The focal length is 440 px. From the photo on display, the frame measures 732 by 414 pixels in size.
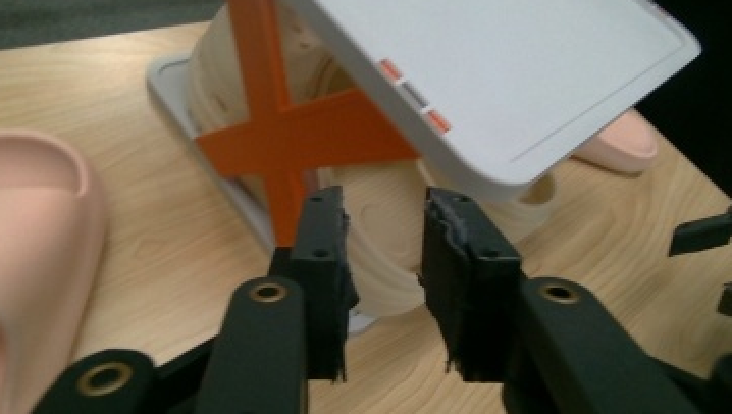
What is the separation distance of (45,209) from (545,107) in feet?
0.759

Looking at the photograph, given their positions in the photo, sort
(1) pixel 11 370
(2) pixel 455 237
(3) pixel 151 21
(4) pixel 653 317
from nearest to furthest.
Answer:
1. (2) pixel 455 237
2. (1) pixel 11 370
3. (4) pixel 653 317
4. (3) pixel 151 21

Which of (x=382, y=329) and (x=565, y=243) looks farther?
(x=565, y=243)

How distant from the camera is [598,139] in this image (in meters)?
0.468

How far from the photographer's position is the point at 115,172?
0.939 feet

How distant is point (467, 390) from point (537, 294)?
249 mm

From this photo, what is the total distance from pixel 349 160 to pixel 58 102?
0.785 ft

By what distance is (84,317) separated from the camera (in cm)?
23.3

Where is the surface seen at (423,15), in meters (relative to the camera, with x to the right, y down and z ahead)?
(0.024, -0.082, 0.192)

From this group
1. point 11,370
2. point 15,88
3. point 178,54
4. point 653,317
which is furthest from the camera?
point 653,317

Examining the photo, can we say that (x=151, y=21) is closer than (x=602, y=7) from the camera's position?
No

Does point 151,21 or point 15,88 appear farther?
point 151,21

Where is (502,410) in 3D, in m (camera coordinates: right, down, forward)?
(0.090, 0.135, 0.294)

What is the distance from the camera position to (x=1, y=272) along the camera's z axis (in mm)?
167

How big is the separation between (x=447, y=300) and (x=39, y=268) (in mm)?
190

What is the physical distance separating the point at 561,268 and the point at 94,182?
36.0 cm

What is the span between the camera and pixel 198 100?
303mm

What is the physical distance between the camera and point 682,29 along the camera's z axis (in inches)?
11.39

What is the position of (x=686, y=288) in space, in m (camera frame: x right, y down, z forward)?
(0.303, 0.078, 0.432)

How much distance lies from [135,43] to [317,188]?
22.7cm

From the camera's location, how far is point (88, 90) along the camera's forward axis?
0.313 m

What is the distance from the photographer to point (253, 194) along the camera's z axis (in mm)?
300

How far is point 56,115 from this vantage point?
293mm
